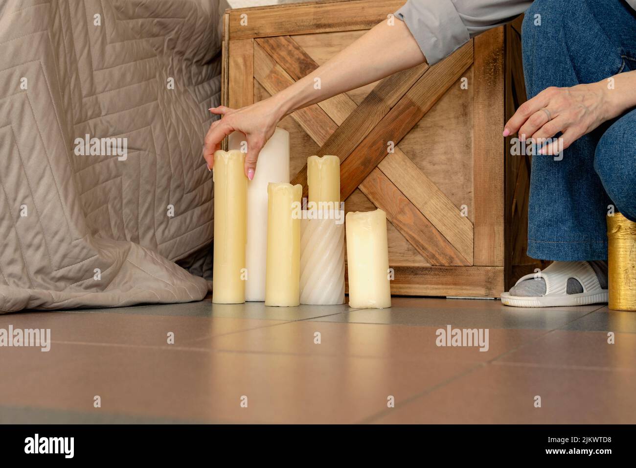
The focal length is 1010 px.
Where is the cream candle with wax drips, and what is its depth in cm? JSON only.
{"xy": [229, 227], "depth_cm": 202.4}
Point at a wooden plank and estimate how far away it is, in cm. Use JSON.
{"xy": [489, 148], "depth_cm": 220.8}
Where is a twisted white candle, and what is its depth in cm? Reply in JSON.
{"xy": [322, 260], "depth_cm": 205.0}
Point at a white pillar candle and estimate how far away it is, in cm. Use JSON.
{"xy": [258, 203], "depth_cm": 208.7}
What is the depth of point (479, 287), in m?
2.21
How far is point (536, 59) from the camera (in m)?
1.94
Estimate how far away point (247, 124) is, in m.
2.01
